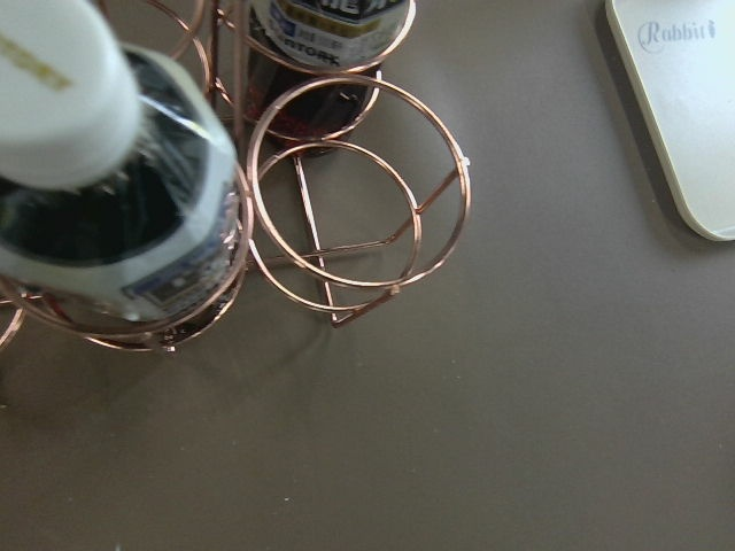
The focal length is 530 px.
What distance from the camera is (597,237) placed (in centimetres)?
37.0

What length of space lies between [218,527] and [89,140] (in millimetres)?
236

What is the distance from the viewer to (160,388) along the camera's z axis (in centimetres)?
27.7

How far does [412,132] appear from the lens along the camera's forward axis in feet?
1.142

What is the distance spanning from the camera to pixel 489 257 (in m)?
0.344

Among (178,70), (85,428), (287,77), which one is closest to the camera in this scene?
(178,70)

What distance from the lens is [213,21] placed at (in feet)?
0.774

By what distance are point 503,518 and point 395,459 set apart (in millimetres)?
74

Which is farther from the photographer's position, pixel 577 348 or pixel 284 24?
pixel 577 348

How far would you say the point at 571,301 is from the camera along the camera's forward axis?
35.4cm

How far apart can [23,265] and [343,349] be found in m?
0.208

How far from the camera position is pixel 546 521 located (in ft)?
1.042

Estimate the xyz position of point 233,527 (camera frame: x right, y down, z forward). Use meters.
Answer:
(-0.069, 0.127, 0.273)

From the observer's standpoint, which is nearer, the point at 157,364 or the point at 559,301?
the point at 157,364

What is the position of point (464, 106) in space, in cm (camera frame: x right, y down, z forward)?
(6.5, -11.7, 36.3)

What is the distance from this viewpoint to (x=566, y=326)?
0.349 meters

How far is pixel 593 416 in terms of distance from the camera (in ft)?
1.116

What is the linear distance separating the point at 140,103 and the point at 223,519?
0.232 m

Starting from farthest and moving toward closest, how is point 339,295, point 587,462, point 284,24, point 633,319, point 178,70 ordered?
point 633,319 > point 587,462 > point 339,295 > point 284,24 > point 178,70

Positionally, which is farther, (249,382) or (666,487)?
(666,487)

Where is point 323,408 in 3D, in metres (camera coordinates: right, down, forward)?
(-0.025, 0.072, 0.297)

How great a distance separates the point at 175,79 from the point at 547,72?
33.7cm

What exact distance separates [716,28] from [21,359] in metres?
0.554
